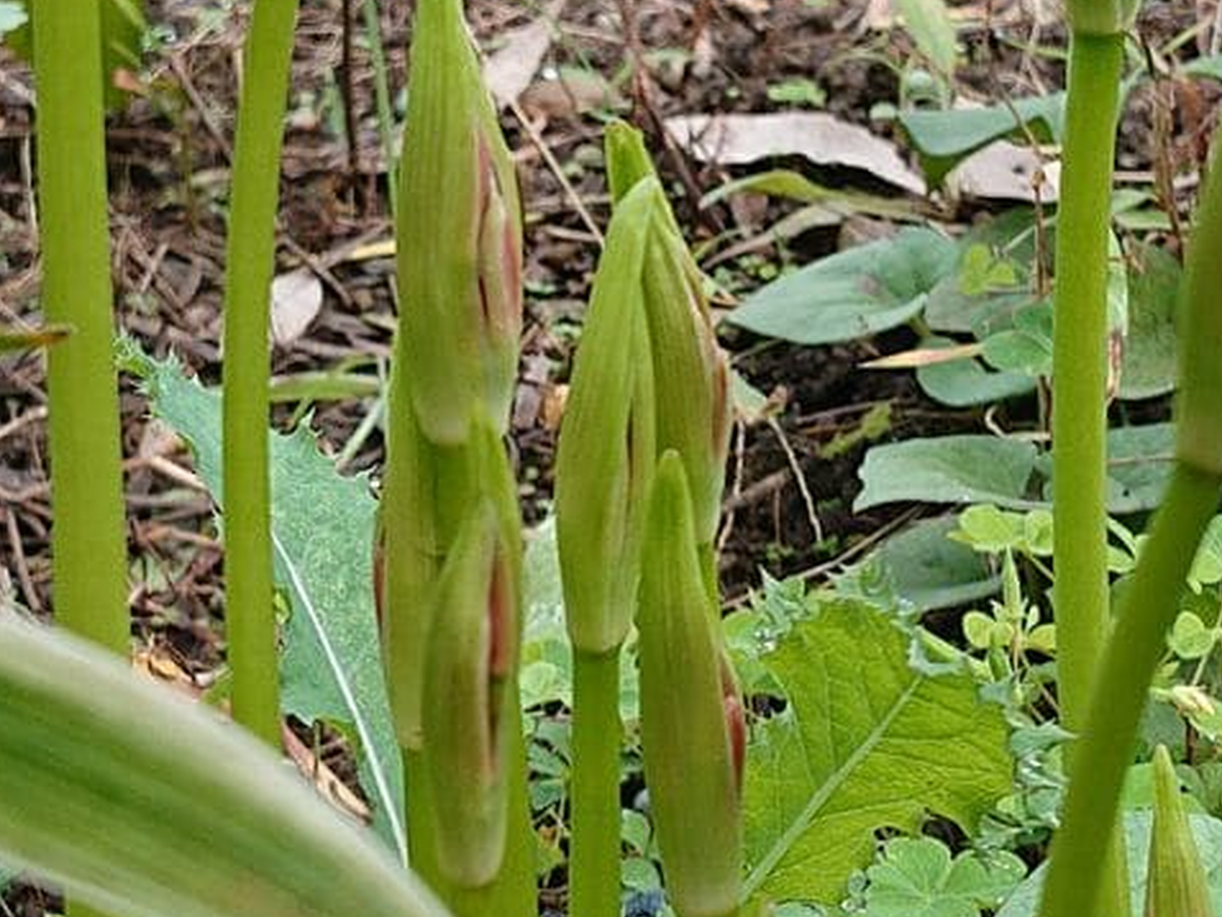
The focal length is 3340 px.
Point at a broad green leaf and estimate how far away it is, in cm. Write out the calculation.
Position in the image: (311, 585)
Edge pixels: (167, 362), (403, 823)
Apparent size = sqrt((403 - 167)**2 + (823 - 362)**2) = 518 px
Actual size ~ 9.4 cm
Depth = focal length * actual size / apparent size = 3340 * 9.4 / 518 = 60.6 cm
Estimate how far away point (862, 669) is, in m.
0.546
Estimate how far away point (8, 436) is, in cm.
89.8
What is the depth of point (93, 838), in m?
0.353
